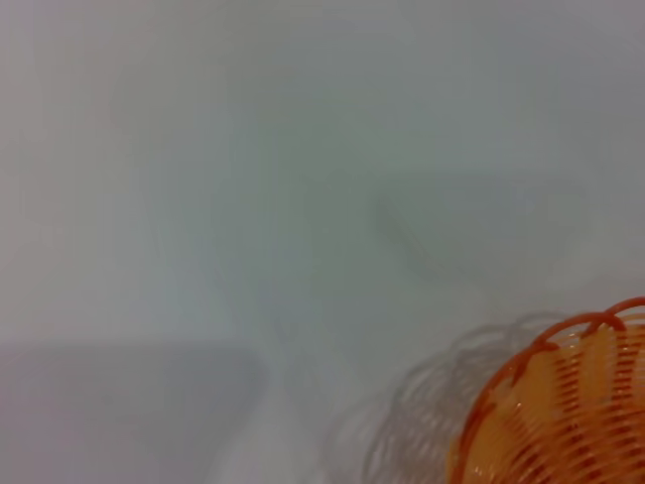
**The point at (404, 442) is less than 50cm from camera, true?**
Yes

**I'd like the distance from the camera to the point at (465, 355).**
24.5cm

**Between the point at (385, 231) and the point at (120, 398), how far is it?**
12.4cm

**the depth at the point at (331, 71)?**
29.5cm

**Not the pixel distance, the real one: how far is the point at (247, 259) from the point at (277, 364)?**
4.3cm

**Give the depth of the point at (120, 398) relative to the camera.**
20.6cm

**Report the depth value at the point at (277, 364).**
22.4cm

